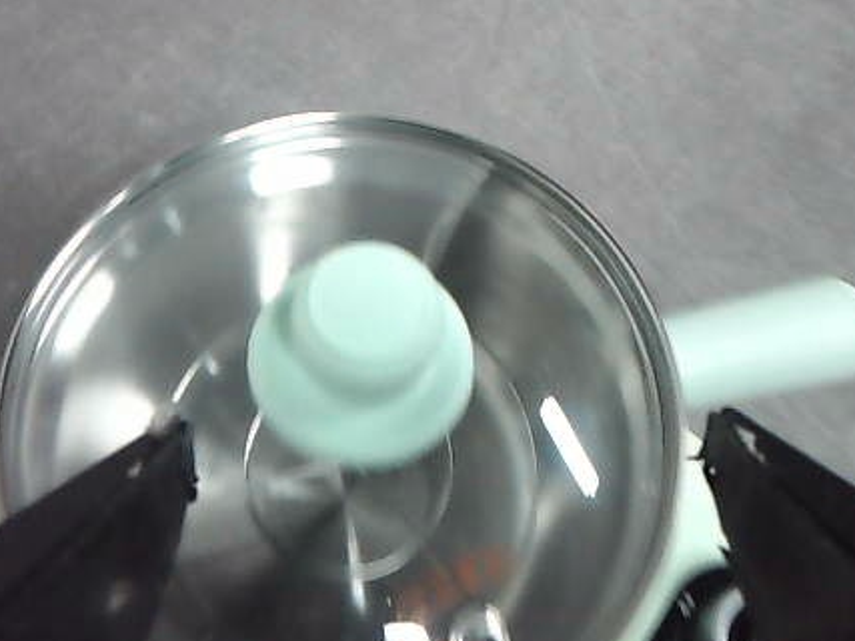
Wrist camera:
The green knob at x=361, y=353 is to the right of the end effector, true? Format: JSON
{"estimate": false}
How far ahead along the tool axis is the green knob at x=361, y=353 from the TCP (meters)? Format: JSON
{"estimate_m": 0.055}
